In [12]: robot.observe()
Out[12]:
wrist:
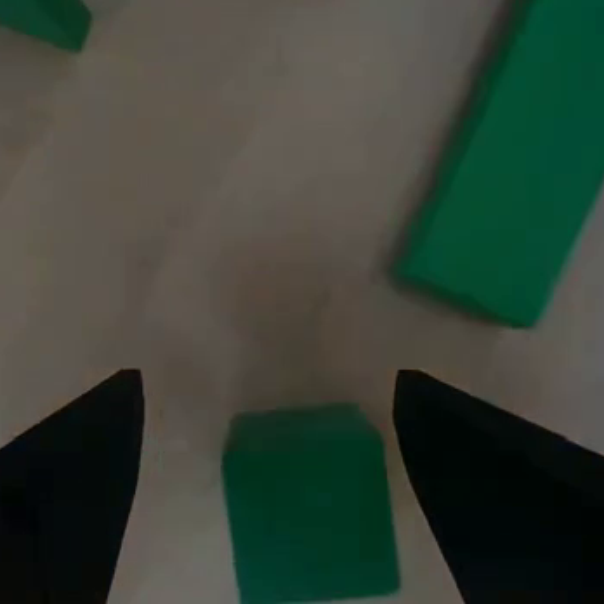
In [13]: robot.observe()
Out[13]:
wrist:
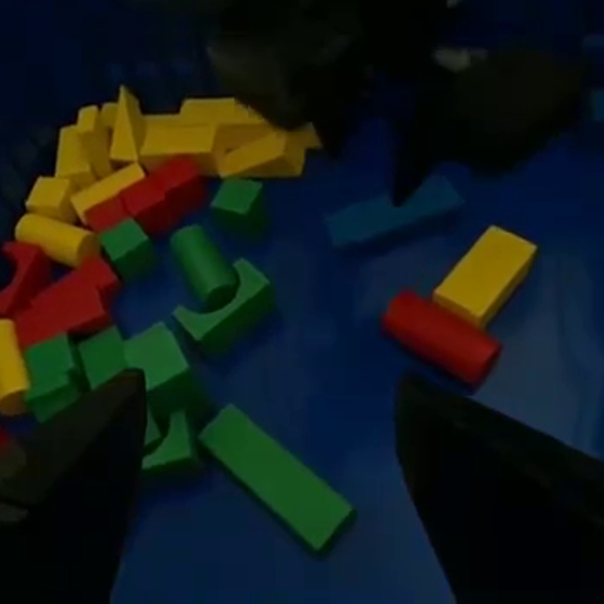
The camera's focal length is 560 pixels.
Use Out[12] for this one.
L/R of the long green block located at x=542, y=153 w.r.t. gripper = right
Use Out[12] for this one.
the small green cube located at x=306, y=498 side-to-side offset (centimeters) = right: 0.4
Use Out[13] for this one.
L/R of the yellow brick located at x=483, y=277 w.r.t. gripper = right
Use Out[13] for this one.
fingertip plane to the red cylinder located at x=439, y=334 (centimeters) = 19.7
